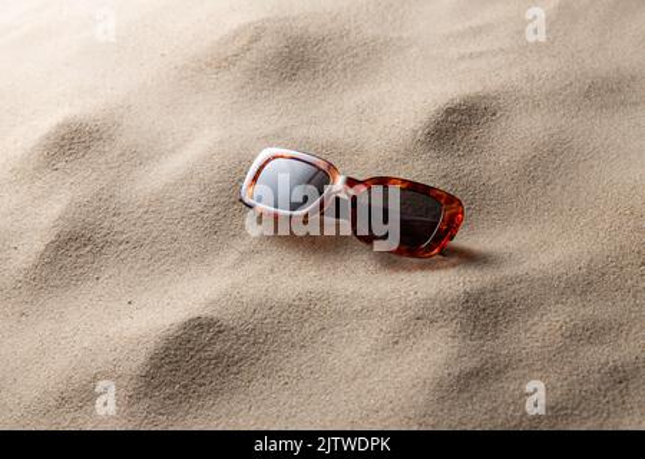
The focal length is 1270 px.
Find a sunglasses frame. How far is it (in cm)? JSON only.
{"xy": [350, 191], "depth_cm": 80.4}
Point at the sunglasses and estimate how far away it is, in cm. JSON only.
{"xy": [330, 185], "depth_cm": 80.7}
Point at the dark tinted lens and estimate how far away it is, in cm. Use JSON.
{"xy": [409, 214], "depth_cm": 79.7}
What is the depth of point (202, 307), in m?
0.746
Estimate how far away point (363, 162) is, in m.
0.839
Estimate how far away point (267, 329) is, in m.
0.736
